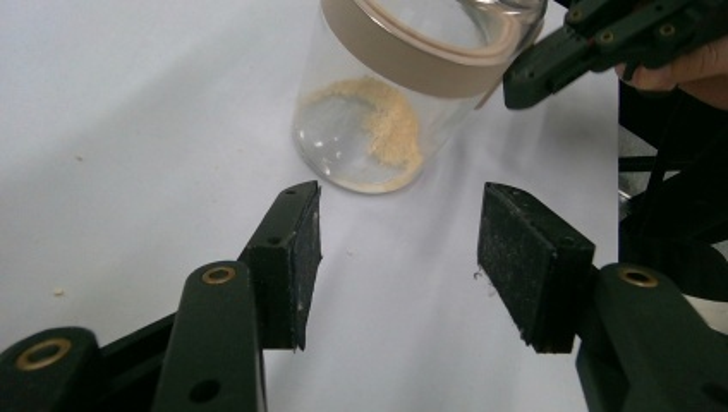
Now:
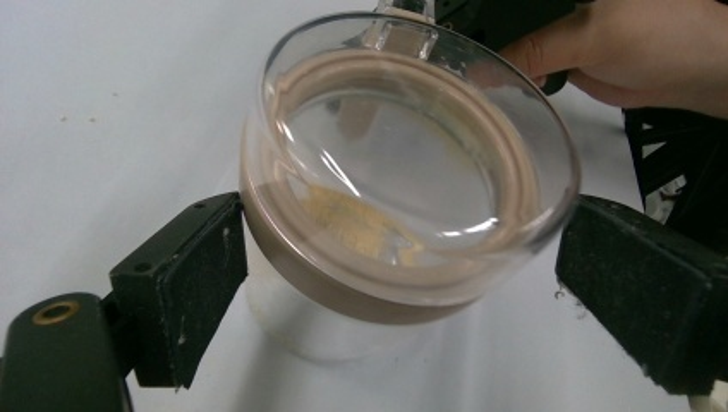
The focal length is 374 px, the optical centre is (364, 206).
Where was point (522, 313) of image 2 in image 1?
[502, 172]
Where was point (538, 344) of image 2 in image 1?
hidden
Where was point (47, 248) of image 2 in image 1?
[167, 32]
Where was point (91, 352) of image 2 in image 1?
on the gripper
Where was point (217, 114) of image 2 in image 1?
out of view
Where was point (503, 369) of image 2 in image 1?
[479, 199]
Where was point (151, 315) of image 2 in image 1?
on the gripper
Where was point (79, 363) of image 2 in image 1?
on the gripper
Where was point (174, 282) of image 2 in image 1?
on the gripper
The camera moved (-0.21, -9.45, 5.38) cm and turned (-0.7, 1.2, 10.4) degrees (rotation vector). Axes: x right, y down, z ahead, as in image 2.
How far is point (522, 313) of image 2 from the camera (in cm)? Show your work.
In image 1: (502, 172)
Lens distortion: small
With the camera's turn undone = (502, 172) rotated by (0.7, -1.2, -10.4) degrees = (485, 144)
Disparity in y = 144 - 313 = -169 px
Pixels from centre = 144 - 206 = -62 px
Depth = (focal length * move down - pixels from centre * move ahead) / disparity = (374 * (-9.45) - (-62) * 5.38) / (-169) = (-3534.3 - (-333.56)) / (-169) = -3200.74 / (-169) = 18.9 cm
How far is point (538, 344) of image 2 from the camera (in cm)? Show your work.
In image 1: hidden, so can't triangulate
Estimated depth ≈ 18.2 cm
